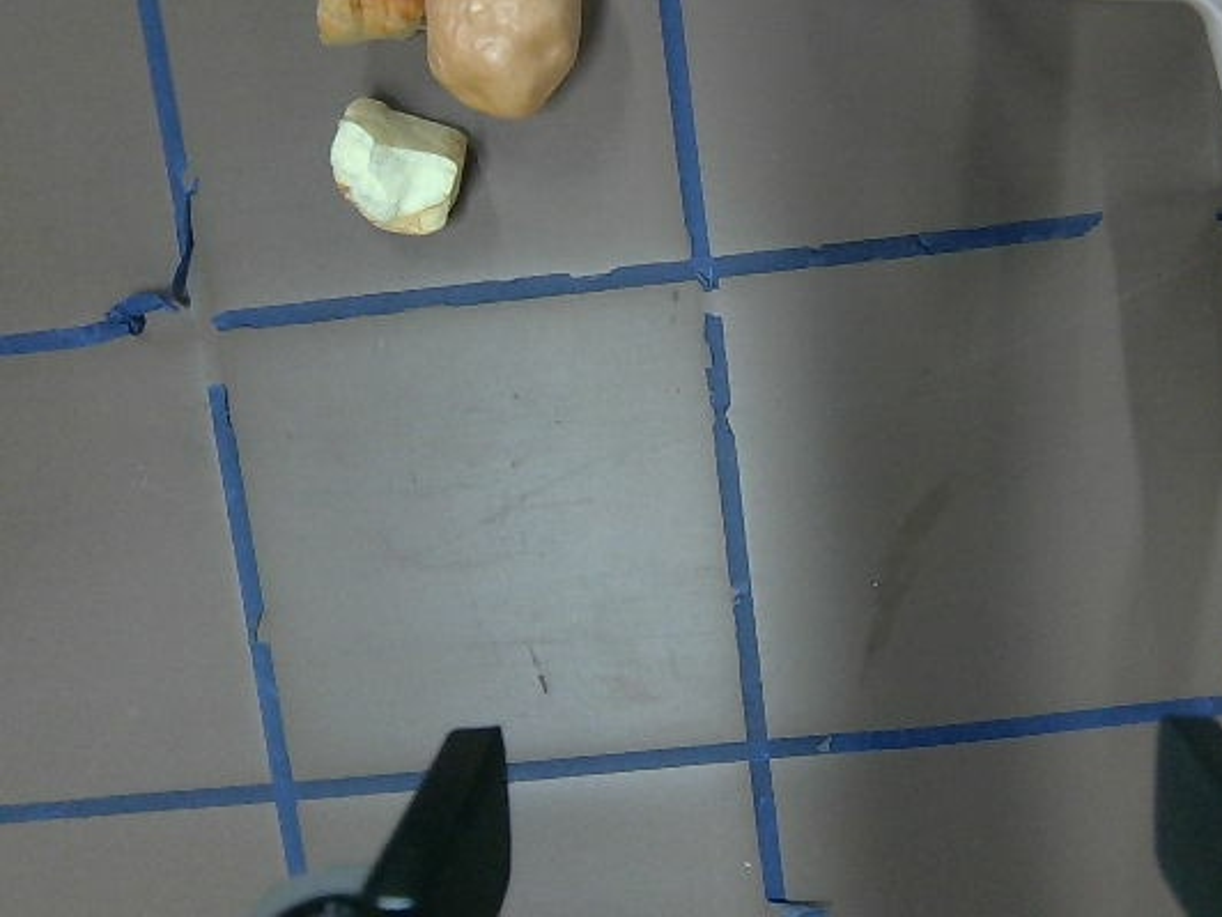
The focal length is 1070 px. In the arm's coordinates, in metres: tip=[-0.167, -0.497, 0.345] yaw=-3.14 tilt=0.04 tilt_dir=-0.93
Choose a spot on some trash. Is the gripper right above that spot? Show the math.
Trash: pixel (501, 3)
Spot straight below the gripper: (789, 428)
Gap right in the picture ≈ -0.115 m
Gap up in the picture ≈ 0.184 m
Picture right, in the arm's axes = (cos(yaw), sin(yaw)) = (cos(-3.14), sin(-3.14)) = (-1.000, -0.002)
Picture up, in the arm's axes = (-sin(yaw), cos(yaw)) = (0.002, -1.000)
Move = gap right × picture right + gap up × picture up = -0.115 × (-1.000, -0.002) + 0.184 × (0.002, -1.000) = (0.115, -0.184) m
Target = tip + move = (-0.167, -0.497) + (0.115, -0.184) = (-0.052, -0.681) m
Length of the move = √(0.115² + (-0.184)²) = 0.217 m
Lined up (within 0.02 m)? 0.217 ≥ 0.02, so no
